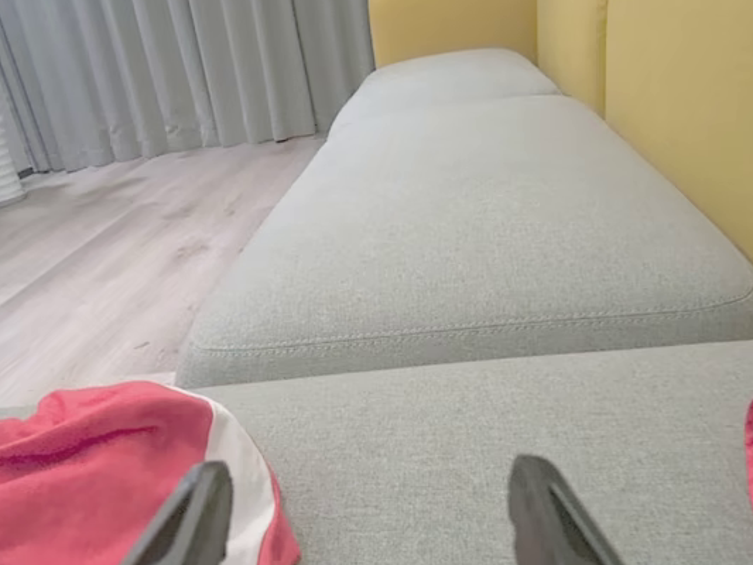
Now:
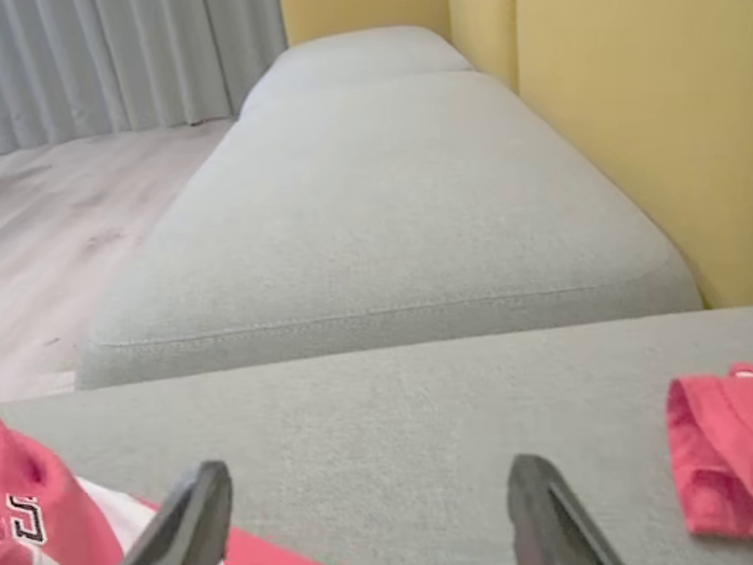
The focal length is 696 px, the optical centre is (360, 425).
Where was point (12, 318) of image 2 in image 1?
[105, 321]
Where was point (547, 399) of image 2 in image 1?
[629, 414]
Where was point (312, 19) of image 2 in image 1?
[400, 41]
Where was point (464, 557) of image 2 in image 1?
hidden
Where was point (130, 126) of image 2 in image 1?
[219, 142]
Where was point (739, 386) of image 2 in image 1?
out of view
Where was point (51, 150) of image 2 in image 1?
[144, 163]
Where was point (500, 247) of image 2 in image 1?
[585, 270]
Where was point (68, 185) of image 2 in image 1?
[159, 197]
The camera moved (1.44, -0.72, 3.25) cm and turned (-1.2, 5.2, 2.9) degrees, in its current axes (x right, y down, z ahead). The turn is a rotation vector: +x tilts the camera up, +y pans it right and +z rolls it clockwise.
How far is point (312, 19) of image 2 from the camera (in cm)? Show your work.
Match in image 1: (400, 41)
Lens distortion: small
With the camera's turn undone = (400, 41) rotated by (1.2, -5.2, -2.9) degrees = (317, 22)
Parallax in x = 317 - 312 = 5 px, too small to triangulate
Estimated depth ≈ 249.7 cm
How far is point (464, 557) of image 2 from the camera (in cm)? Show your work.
Match in image 1: hidden, so can't triangulate
Estimated depth ≈ 26.3 cm
